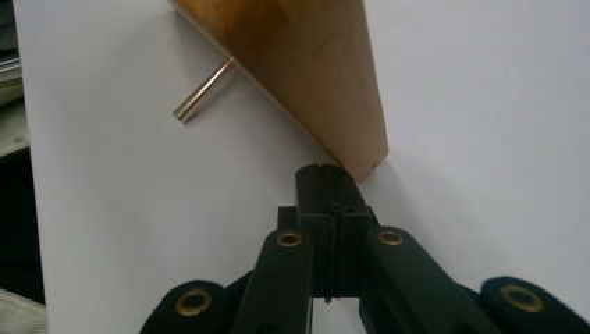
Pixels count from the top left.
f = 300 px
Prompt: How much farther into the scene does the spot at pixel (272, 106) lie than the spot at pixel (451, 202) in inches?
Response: 0.9 in

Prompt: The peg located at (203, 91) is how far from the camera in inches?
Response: 6.5 in

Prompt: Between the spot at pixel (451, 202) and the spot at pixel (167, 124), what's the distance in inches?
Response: 5.7 in

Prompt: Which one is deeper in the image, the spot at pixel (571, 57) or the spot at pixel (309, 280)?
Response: the spot at pixel (571, 57)

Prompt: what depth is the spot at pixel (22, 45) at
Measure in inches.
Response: 7.2 in

